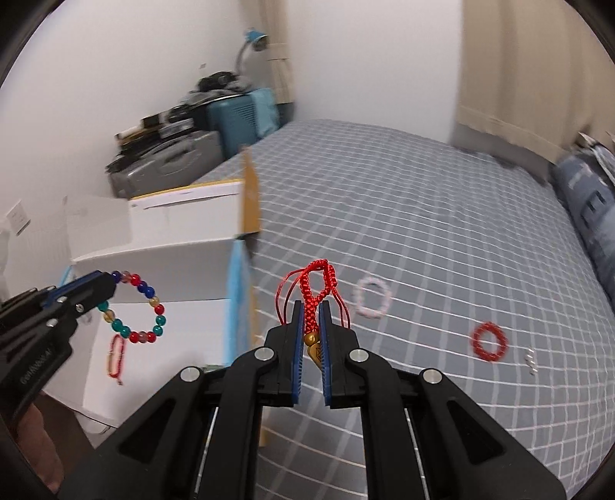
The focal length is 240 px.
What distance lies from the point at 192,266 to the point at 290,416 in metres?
0.23

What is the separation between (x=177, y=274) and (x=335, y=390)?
0.32 meters

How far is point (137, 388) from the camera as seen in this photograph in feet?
0.75

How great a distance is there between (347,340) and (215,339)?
280 millimetres

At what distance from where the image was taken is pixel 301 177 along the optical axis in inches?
28.33

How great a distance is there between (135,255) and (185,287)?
0.10 m

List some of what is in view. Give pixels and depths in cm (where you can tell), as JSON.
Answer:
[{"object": "grey checked bedspread", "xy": [423, 239], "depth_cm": 49.1}, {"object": "multicoloured glass-bead bracelet", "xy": [135, 310]}]

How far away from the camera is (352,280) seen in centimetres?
39.6

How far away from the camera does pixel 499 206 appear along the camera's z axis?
2.041 feet

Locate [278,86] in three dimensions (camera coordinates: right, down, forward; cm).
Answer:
(-17.7, -81.3, 96.2)

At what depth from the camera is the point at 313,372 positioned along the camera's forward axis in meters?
0.27

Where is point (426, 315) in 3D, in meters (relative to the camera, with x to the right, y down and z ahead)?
(0.177, 0.102, 0.337)

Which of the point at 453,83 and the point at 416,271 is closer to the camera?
the point at 416,271

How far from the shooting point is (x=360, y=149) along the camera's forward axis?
879 millimetres

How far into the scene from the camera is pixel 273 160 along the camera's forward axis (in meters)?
0.83

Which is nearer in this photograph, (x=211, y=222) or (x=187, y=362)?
(x=187, y=362)

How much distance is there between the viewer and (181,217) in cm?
48.0

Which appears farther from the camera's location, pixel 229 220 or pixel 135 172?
pixel 135 172
